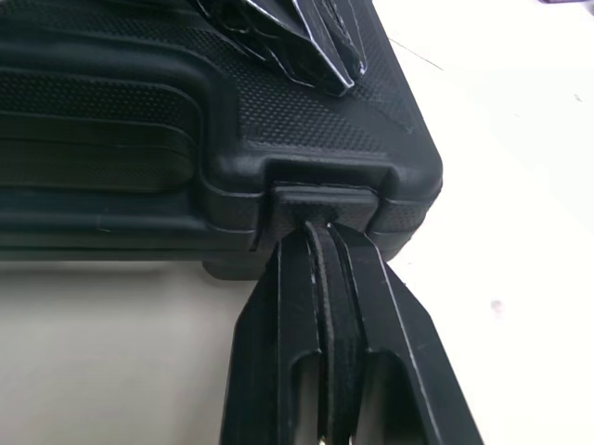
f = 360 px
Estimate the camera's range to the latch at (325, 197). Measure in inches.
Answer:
About 3.4 inches from the camera.
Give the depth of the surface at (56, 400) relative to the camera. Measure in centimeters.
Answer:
9.3 centimeters.
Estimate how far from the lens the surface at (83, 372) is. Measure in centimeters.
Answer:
It's 9.8 centimeters away.
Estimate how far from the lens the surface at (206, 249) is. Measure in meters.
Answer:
Depth: 0.095 meters.
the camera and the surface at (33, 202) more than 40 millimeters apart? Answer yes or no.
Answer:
Yes.
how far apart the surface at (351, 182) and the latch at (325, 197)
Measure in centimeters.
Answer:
Roughly 0.8 centimeters in a straight line.
